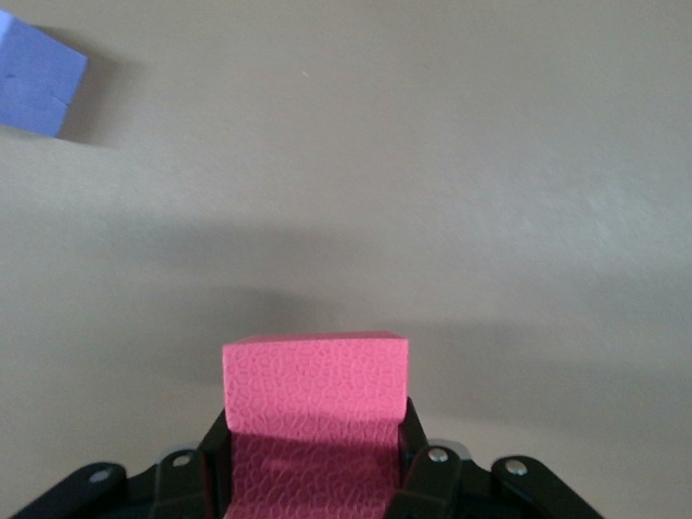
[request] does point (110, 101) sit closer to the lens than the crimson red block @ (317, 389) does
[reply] no
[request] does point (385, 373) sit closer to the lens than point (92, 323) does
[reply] yes
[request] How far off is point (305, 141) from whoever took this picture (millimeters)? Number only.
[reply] 281
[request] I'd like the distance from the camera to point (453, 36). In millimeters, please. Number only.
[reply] 268
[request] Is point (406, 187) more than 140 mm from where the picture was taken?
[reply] yes
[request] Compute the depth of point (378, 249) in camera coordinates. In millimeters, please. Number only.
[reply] 283
